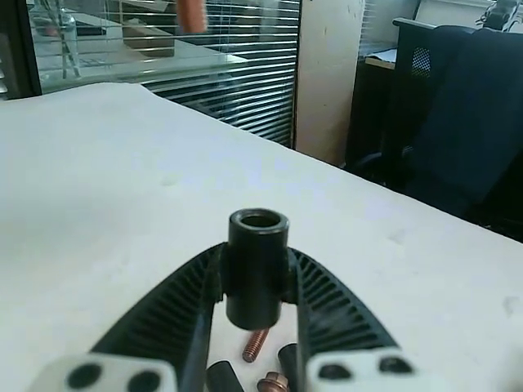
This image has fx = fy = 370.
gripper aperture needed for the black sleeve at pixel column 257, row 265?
roughly 2.3 centimeters
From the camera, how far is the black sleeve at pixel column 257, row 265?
Maybe 11.9 centimeters.
